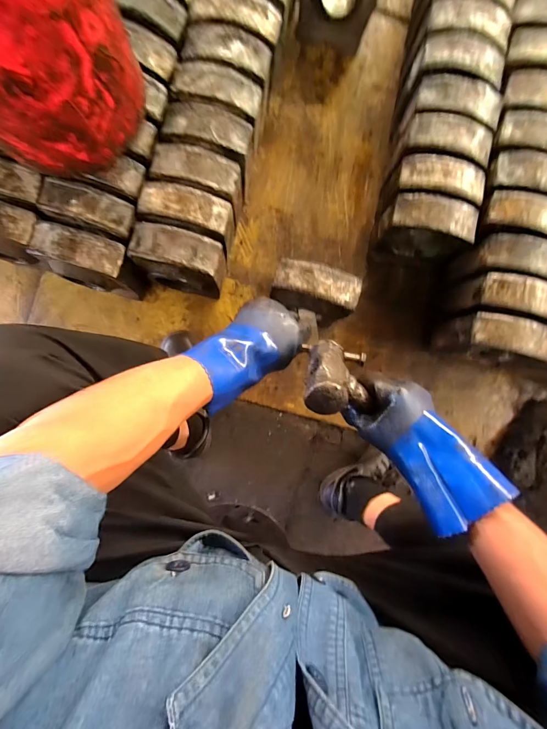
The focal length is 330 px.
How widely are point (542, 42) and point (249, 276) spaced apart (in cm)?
72.6

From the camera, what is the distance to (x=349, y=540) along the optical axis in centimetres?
79.3

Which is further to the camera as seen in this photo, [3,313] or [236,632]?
[3,313]

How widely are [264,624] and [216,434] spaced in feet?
1.823

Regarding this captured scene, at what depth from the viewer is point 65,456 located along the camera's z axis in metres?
0.237

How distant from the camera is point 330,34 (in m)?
0.766

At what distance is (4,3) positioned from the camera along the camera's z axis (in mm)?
319

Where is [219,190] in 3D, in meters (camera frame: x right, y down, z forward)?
(-0.095, -0.311, 0.590)

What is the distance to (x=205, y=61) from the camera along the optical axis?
0.597 metres

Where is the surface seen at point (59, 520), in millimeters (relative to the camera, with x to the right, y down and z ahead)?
(-128, 93, 198)

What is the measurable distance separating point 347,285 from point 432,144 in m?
0.318

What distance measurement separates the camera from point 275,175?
31.07 inches

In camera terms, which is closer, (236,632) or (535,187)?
(236,632)

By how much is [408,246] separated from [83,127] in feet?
2.125

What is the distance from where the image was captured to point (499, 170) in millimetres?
641

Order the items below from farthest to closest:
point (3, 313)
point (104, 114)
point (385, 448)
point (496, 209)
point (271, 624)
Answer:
point (3, 313) → point (496, 209) → point (104, 114) → point (385, 448) → point (271, 624)

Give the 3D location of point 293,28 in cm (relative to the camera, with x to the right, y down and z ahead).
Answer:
(4.6, -77.8, 76.8)

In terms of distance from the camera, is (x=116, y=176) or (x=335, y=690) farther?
(x=116, y=176)

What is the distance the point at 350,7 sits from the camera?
718mm

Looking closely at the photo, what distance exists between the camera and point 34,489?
0.195 m

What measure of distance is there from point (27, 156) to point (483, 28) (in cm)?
85.4

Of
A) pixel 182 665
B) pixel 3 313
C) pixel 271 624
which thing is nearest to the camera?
pixel 182 665

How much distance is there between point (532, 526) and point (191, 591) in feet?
1.091
